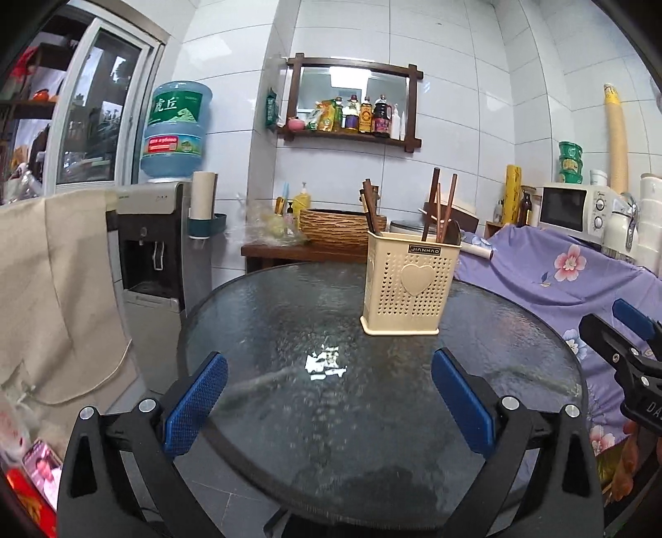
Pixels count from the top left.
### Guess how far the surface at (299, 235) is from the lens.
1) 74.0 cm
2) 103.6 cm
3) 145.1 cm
2)

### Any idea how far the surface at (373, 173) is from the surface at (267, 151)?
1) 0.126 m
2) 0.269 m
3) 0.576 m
3)

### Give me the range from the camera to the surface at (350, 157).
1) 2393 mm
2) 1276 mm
2)

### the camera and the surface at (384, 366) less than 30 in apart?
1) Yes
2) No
1)

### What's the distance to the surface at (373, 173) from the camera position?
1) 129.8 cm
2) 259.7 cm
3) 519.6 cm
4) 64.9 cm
1)

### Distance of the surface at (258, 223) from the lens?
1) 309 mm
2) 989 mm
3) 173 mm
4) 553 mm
2)

